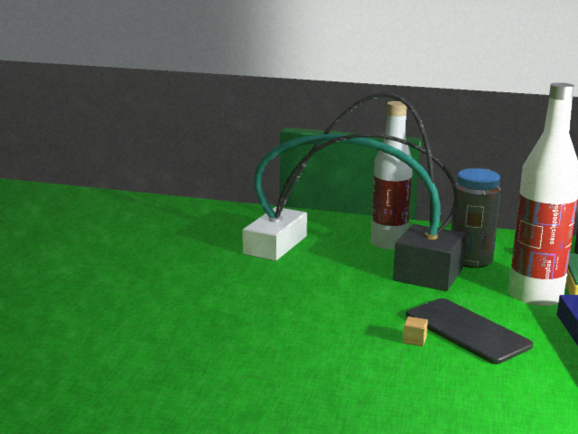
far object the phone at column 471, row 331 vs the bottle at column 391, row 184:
bottle
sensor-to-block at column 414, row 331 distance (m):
1.05
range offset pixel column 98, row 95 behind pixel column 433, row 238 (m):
4.07
